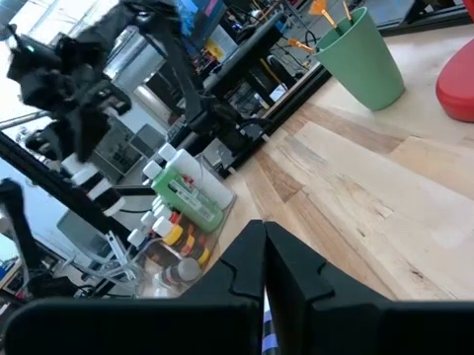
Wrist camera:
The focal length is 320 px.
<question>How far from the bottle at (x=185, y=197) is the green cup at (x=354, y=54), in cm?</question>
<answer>35.6 centimeters</answer>
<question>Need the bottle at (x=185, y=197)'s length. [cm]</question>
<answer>17.3 centimeters</answer>
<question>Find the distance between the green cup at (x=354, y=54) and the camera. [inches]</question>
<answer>16.0 inches</answer>
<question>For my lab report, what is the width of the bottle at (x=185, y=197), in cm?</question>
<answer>4.8 centimeters</answer>
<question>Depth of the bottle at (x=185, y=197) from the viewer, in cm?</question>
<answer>58.5 centimeters</answer>
